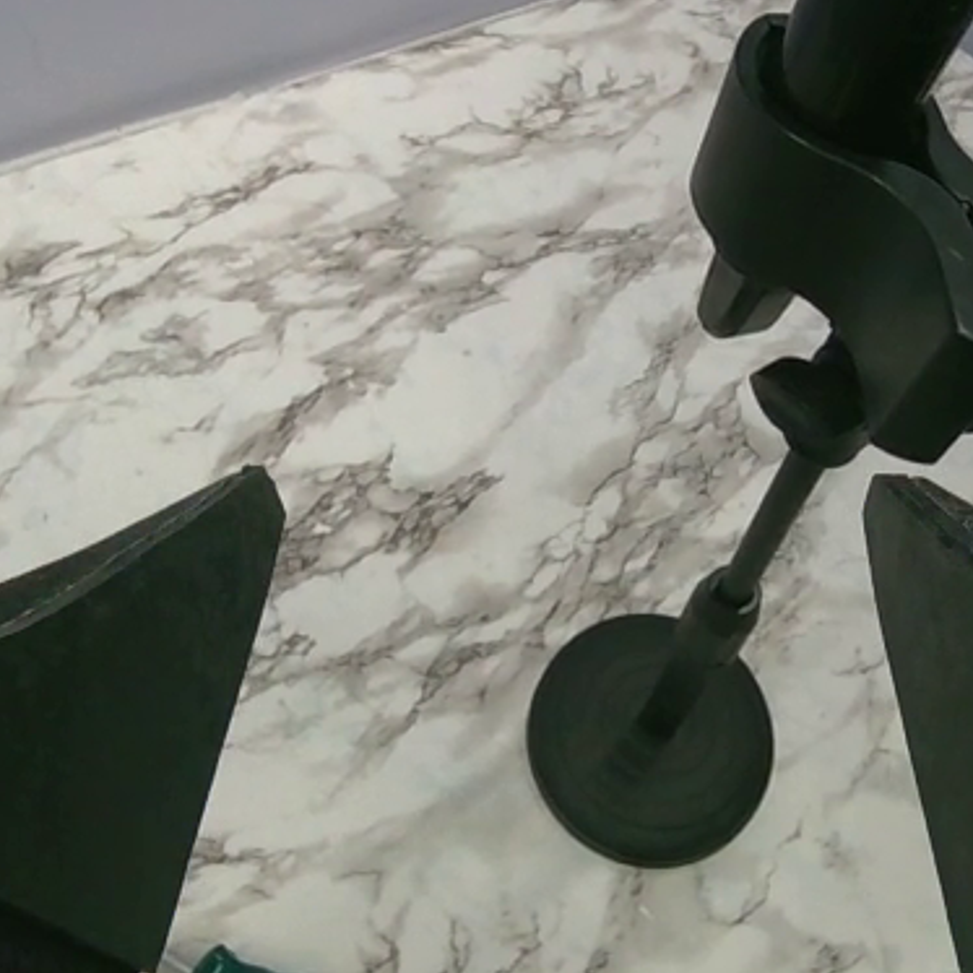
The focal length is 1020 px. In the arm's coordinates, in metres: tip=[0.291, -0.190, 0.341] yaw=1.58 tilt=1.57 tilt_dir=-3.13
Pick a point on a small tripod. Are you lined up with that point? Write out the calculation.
Small tripod: at (836, 193)
Spot straight below the gripper: (475, 948)
Gap right in the picture ≈ 0.051 m
Gap up in the picture ≈ 0.080 m
Picture right, in the arm's axes = (cos(yaw), sin(yaw)) = (cos(1.58), sin(1.58)) = (-0.009, 1.000)
Picture up, in the arm's axes = (-sin(yaw), cos(yaw)) = (-1.000, -0.009)
Move = gap right · picture right + gap up · picture up = 0.051 · (-0.009, 1.000) + 0.080 · (-1.000, -0.009) = (-0.080, 0.050) m
Target = tip + move = (0.291, -0.190) + (-0.080, 0.050) = (0.211, -0.140) m
Distance to move = √((-0.080)² + 0.050²) = 0.094 m
Lined up (within 0.02 m)? 0.094 ≥ 0.02, so no
